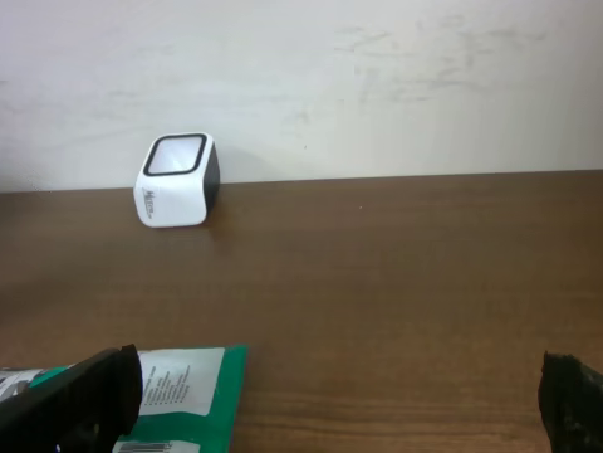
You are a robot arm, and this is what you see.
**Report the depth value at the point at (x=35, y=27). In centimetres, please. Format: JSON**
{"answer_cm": 58.0}

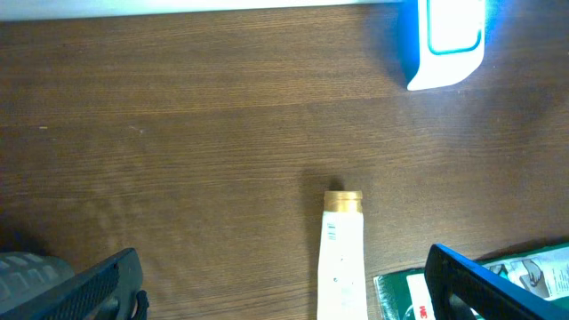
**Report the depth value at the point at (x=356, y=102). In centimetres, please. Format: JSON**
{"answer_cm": 41.8}

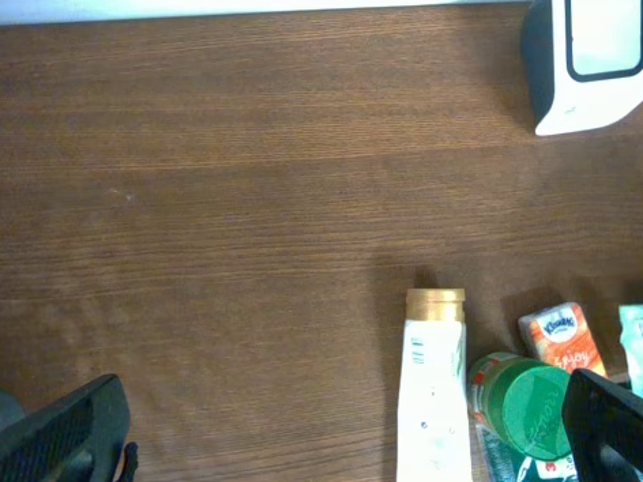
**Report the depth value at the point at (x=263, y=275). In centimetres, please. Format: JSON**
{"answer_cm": 39.5}

